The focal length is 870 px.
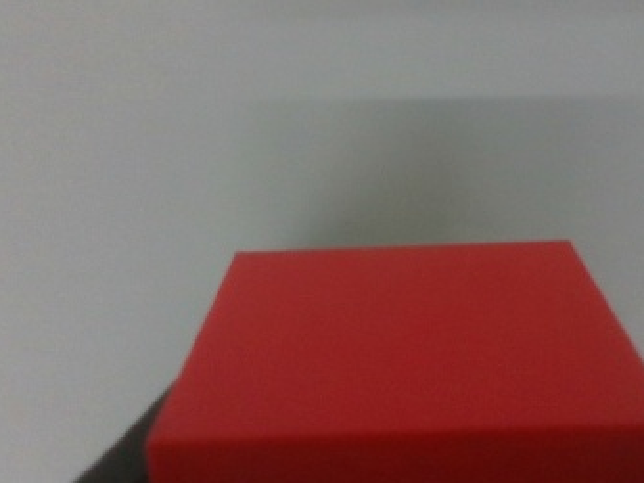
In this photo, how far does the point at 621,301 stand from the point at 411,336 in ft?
0.425

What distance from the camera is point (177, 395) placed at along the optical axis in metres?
0.097

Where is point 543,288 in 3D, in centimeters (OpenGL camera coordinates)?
(3.3, -0.7, -12.9)

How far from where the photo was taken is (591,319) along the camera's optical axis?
11.9cm

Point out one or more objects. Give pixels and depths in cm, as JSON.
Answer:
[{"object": "red cube", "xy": [420, 391], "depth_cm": 9.2}]

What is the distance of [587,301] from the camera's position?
0.127m

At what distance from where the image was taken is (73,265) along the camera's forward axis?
8.77 inches

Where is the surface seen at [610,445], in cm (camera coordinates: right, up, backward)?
(3.0, -2.1, -8.8)

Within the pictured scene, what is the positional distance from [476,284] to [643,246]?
10.5cm

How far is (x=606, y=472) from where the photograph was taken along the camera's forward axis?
0.088 meters

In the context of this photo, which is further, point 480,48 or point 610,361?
point 480,48

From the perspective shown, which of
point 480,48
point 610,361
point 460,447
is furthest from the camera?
point 480,48

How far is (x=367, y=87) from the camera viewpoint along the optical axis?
0.212 m

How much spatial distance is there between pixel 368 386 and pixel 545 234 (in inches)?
5.30

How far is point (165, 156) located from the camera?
217mm

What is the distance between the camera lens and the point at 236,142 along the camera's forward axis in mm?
216

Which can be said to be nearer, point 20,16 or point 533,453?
point 533,453
